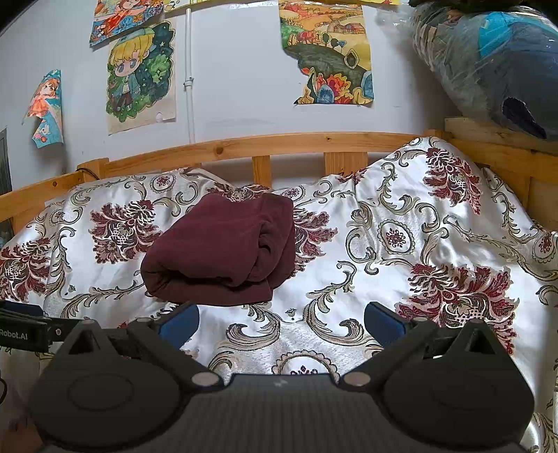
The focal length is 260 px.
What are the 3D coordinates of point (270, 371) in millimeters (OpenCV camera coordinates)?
(-12, 117, 214)

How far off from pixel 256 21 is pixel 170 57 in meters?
0.278

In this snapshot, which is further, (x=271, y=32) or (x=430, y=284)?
(x=271, y=32)

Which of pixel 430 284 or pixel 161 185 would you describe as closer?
pixel 430 284

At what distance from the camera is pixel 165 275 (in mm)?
313

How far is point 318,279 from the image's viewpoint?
0.357m

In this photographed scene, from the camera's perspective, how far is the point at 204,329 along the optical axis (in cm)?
26.9

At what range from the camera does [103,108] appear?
0.611m

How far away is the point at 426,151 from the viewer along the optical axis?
0.495 meters

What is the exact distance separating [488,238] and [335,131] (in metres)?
0.504

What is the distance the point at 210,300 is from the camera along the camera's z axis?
31.4 cm

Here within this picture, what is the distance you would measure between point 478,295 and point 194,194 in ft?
1.947

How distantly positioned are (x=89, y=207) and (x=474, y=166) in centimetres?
84.3

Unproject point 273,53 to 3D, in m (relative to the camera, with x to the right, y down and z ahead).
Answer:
(-0.027, -0.534, 0.592)

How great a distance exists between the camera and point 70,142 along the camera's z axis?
64.0 cm

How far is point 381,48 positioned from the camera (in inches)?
22.67

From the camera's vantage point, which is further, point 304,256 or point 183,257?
point 304,256

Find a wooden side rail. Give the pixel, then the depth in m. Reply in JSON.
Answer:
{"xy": [488, 146], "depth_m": 0.432}
